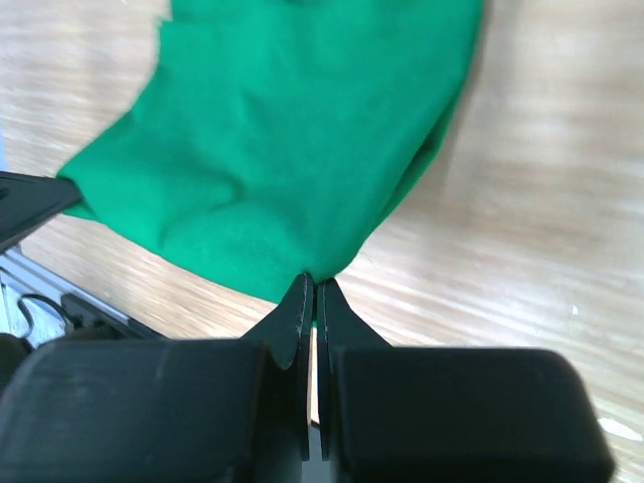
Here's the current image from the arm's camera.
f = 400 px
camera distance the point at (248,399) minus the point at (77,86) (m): -0.334
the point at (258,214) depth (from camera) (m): 0.190
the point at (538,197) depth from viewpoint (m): 0.181
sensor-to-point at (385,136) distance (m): 0.192
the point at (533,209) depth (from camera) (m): 0.184
